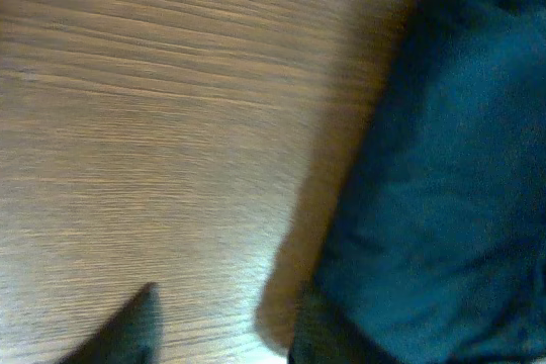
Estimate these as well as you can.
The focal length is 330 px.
### Measured only along the gripper's pointing direction, how far away from the fingertips is the navy cloth located at x=435, y=273 (centimeters)? Format: JSON
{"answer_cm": 9.4}

### sideways move needed to align with the navy cloth located at x=435, y=273 (centimeters)? Format: JSON Use signs: + is right.
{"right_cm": 13.4}

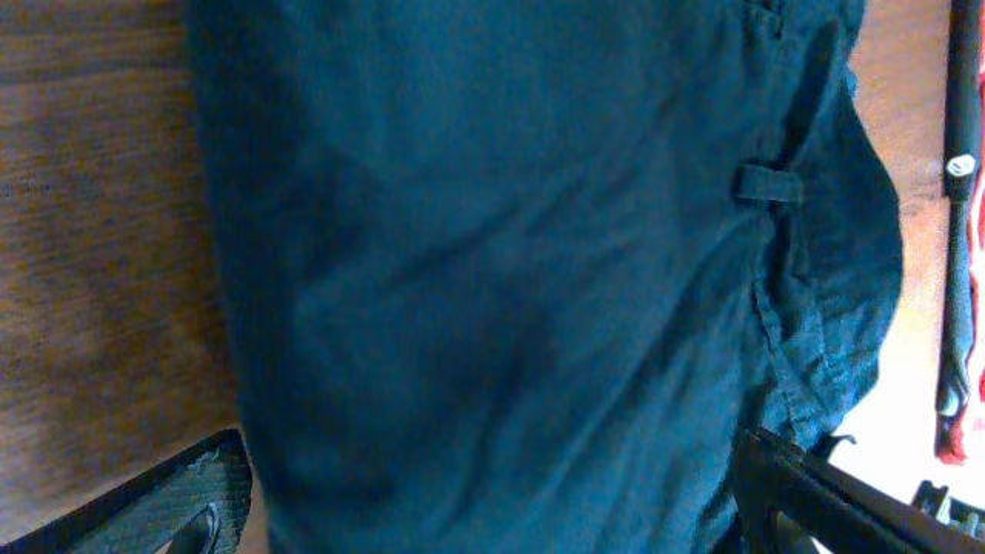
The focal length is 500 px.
### Measured only along the gripper's pointing direction, how far away from the fingertips is the navy cloth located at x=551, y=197 (centimeters)? Format: JSON
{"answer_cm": 8.0}

### sideways move needed to align with the navy cloth (centimeters)? Format: JSON Use signs: + is right.
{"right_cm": 1.8}

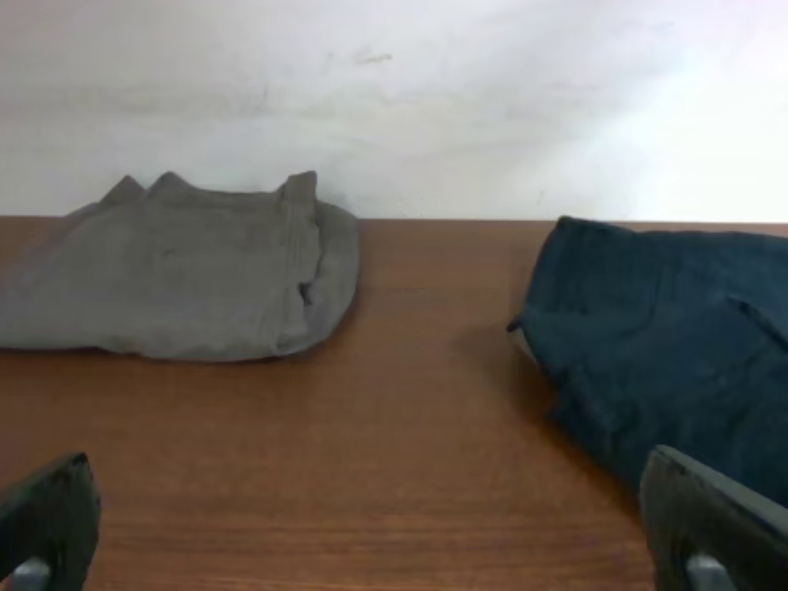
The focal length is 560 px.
### Measured only along the gripper's pointing direction, how far away from the fingertips is the cloth located at x=185, y=273 (centimeters)? Format: JSON
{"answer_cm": 35.4}

### sideways move needed to align with the cloth located at x=185, y=273 (centimeters)? Format: JSON Positive means right.
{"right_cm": -15.8}

